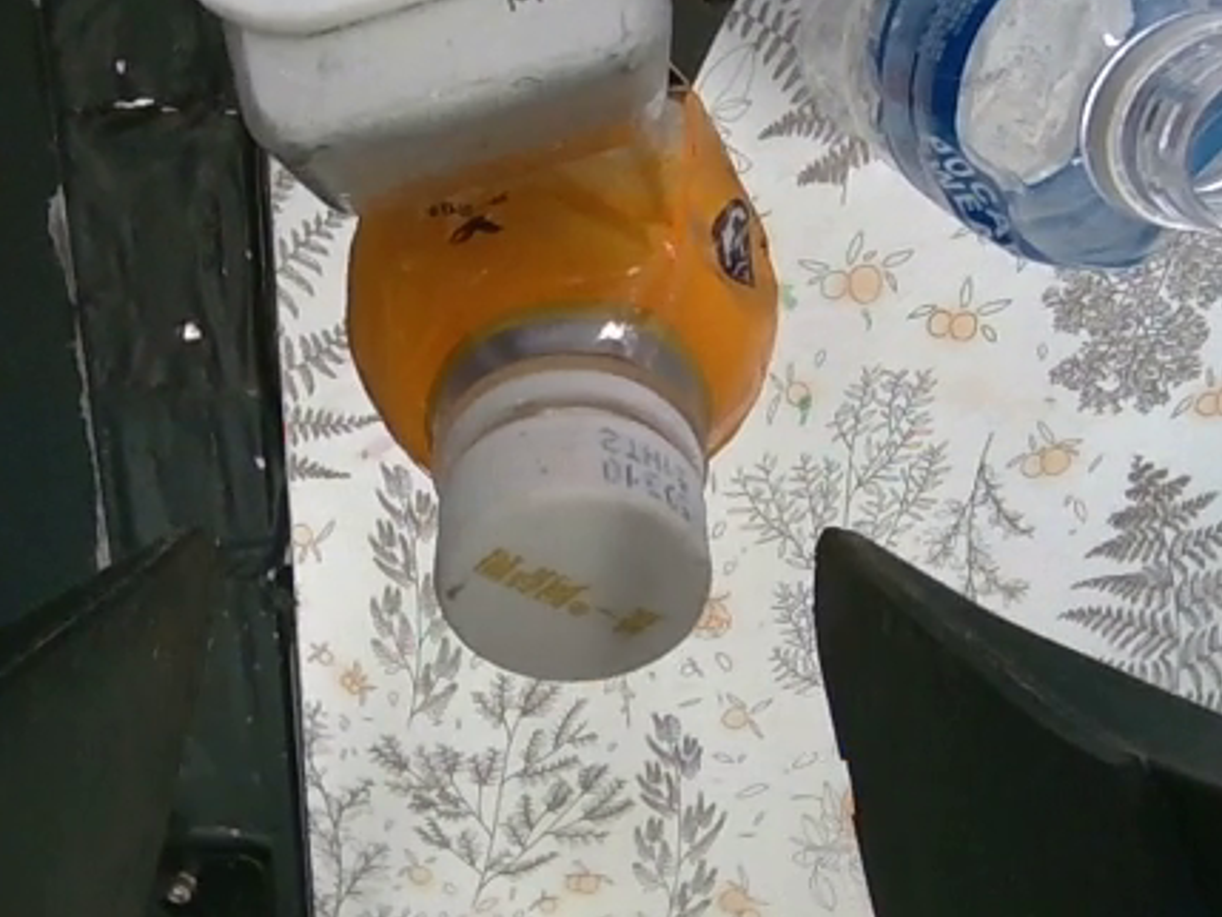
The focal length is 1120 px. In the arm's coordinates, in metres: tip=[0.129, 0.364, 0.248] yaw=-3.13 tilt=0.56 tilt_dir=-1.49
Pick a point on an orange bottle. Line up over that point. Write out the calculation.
Orange bottle: pixel (562, 311)
Going straight down, the gripper lands at: (511, 554)
Error right in the image ≈ 0.006 m
Error up in the image ≈ 0.035 m
Image right, in the arm's axes = (cos(yaw), sin(yaw)) = (cos(-3.13), sin(-3.13)) = (-1.000, -0.012)
Image up, in the arm's axes = (-sin(yaw), cos(yaw)) = (0.012, -1.000)
Move = error right × image right + error up × image up = 0.006 × (-1.000, -0.012) + 0.035 × (0.012, -1.000) = (-0.006, -0.035) m
New position = tip + move = (0.129, 0.364) + (-0.006, -0.035) = (0.123, 0.329) m
Distance to move = √((-0.006)² + (-0.035)²) = 0.036 m
Lined up to begin with (within 0.02 m)? 0.036 ≥ 0.02, so no
